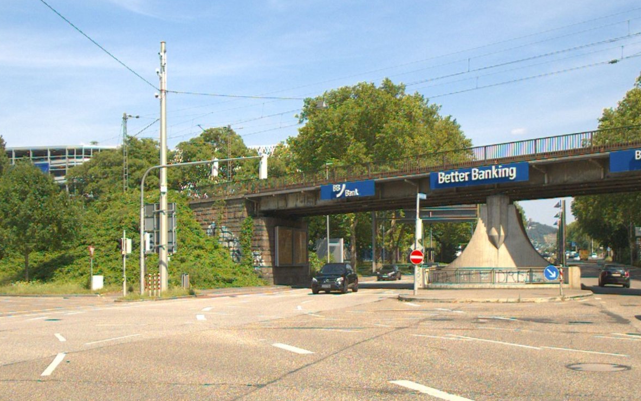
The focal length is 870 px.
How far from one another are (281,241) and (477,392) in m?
56.1

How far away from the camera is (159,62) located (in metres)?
47.0

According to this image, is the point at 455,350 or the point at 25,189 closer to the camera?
the point at 455,350

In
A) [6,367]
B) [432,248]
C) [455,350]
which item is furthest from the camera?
[432,248]

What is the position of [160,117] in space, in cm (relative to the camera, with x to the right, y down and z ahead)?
(-860, -423, 4692)

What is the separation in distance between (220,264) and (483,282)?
24.6 meters

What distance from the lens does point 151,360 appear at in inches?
455

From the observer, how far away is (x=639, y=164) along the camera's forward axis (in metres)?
40.0

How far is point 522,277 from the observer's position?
43.0 metres

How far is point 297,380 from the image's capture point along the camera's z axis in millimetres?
9470

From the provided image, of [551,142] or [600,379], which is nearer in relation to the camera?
[600,379]

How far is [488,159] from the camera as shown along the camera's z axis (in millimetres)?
48081

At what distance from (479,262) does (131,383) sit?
129ft

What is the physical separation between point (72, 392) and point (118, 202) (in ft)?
211

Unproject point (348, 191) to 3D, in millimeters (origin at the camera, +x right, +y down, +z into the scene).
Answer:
(1736, -512, 54769)

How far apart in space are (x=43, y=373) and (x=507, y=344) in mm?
6704

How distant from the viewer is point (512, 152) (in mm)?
45940

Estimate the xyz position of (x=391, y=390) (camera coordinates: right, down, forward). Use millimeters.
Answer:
(721, 1853, 8885)

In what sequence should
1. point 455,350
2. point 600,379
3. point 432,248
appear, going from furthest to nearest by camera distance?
1. point 432,248
2. point 455,350
3. point 600,379

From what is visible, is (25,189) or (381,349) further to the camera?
(25,189)

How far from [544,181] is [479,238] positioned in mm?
4656

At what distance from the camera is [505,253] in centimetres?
4696

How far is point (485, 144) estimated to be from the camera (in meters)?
46.9
